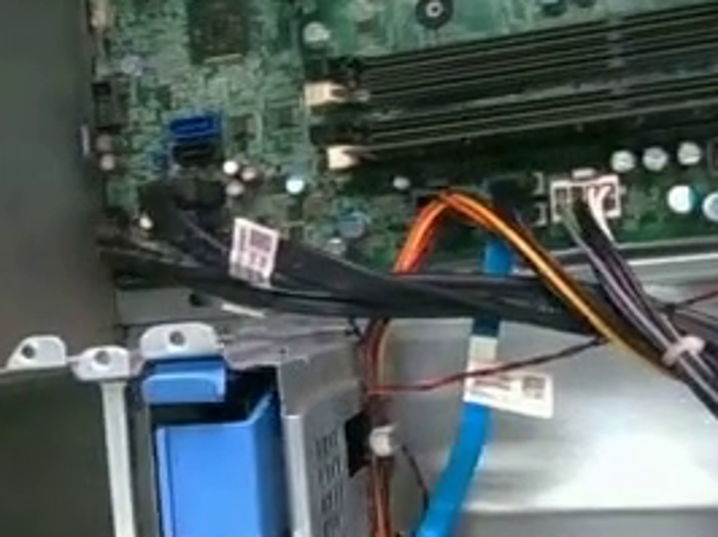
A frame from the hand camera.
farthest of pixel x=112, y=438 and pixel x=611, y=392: pixel x=611, y=392
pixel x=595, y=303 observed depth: 29.7 centimeters
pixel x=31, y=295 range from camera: 30.3 centimeters
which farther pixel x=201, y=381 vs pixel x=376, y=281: pixel x=376, y=281
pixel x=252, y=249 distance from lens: 29.7 centimeters
